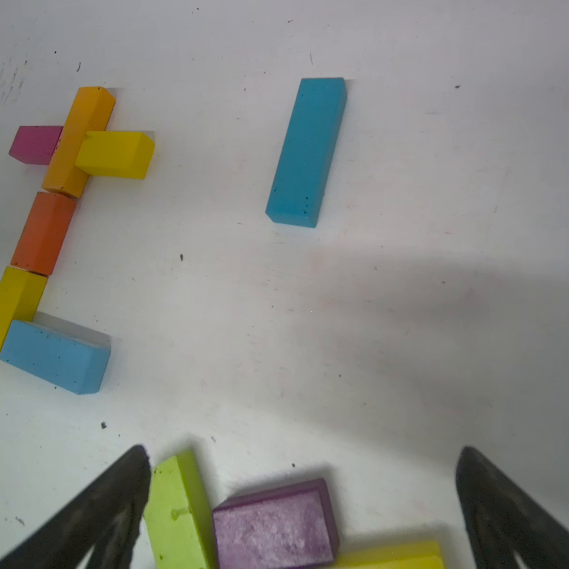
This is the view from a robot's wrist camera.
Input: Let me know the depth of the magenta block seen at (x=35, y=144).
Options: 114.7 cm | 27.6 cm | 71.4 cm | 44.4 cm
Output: 27.6 cm
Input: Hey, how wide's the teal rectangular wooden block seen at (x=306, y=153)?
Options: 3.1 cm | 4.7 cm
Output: 3.1 cm
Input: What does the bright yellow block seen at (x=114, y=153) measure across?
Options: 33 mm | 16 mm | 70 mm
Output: 33 mm
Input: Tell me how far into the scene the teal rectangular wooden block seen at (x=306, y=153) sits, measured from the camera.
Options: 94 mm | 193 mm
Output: 193 mm
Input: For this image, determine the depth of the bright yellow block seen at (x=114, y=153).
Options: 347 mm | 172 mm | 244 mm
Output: 244 mm
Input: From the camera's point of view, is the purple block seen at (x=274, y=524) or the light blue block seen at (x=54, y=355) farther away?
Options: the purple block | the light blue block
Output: the light blue block
